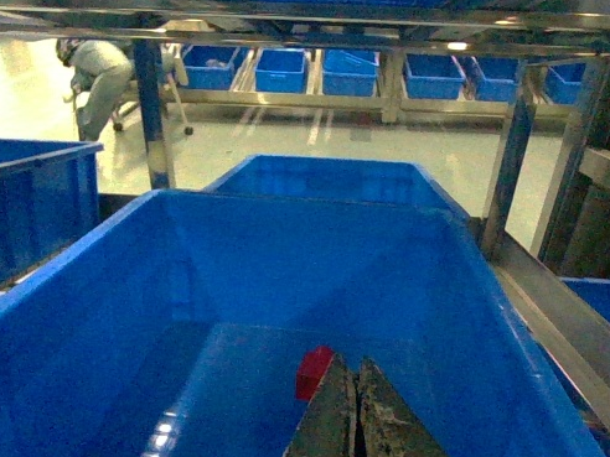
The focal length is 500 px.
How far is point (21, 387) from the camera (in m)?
0.31
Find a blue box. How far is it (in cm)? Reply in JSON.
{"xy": [113, 400], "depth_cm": 45.3}
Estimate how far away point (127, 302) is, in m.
0.47
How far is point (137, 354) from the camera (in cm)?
50.3
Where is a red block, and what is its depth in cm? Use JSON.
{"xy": [316, 361], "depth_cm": 50.1}
